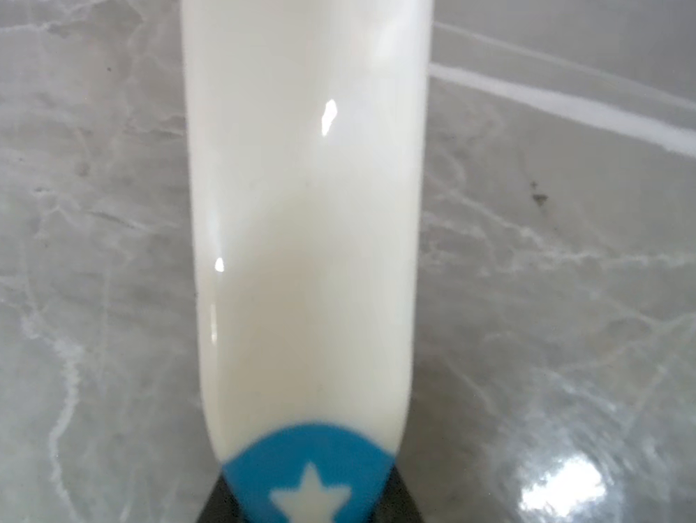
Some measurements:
Input: In the actual world, the surface at [139, 212] is how far from the surface at [146, 305] in centimeters? Reply in plain English.
Output: From the surface at [139, 212] to the surface at [146, 305] it is 2cm.
Input: In the actual world, the surface at [118, 311] is how far from the surface at [40, 326] in centimeters? Reply in plain English.
Output: From the surface at [118, 311] to the surface at [40, 326] it is 2cm.
Input: In the actual world, the surface at [560, 99] is how far from the surface at [194, 417] in centimeters? Reply in plain English.
Output: From the surface at [560, 99] to the surface at [194, 417] it is 10cm.
Input: 20cm: is the surface at [194, 417] farther than that from the camera?
Output: no
Input: Compute the depth of the surface at [651, 216] in camera coordinates. Answer in centimeters. Reply in plain English.
Output: Seen from the camera, the surface at [651, 216] lies at a depth of 10cm.
